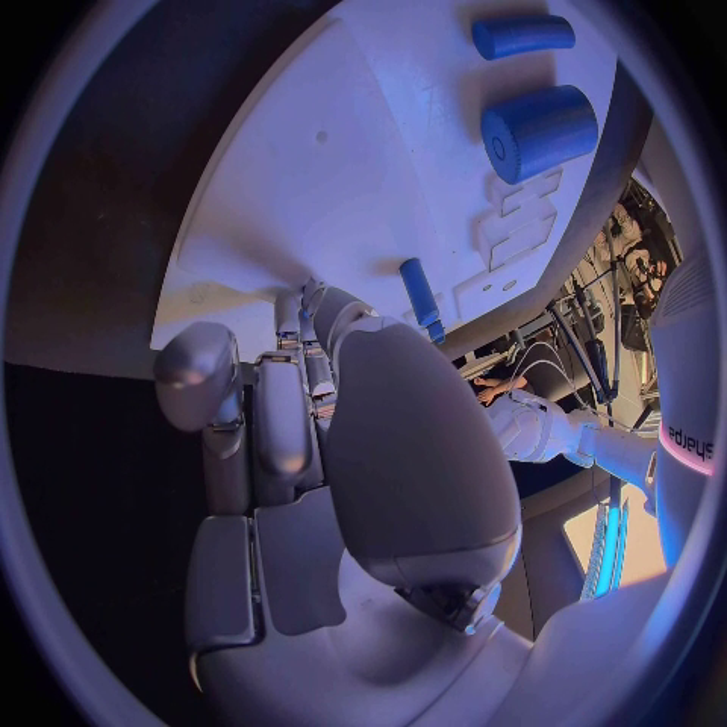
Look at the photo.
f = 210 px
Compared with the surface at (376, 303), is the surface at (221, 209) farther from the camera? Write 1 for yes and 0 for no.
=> 0
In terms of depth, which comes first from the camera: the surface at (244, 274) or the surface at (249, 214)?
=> the surface at (249, 214)
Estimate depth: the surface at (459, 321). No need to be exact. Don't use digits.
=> thirty-two centimetres
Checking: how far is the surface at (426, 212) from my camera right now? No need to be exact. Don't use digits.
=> twelve centimetres
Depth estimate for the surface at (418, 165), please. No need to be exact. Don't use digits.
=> nine centimetres
